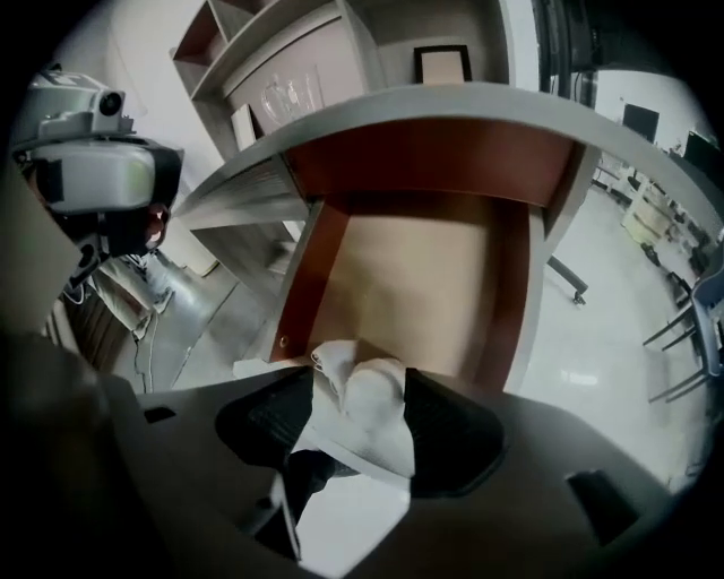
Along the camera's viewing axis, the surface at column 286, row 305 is 18.9 centimetres out.
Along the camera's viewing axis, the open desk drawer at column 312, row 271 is 21.4 centimetres out.
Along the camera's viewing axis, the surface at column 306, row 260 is 20.0 centimetres out.
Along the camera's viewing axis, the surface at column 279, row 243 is 82.0 centimetres out.
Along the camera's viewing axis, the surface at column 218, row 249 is 57.1 centimetres out.
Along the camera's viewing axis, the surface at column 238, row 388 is 4.6 centimetres out.
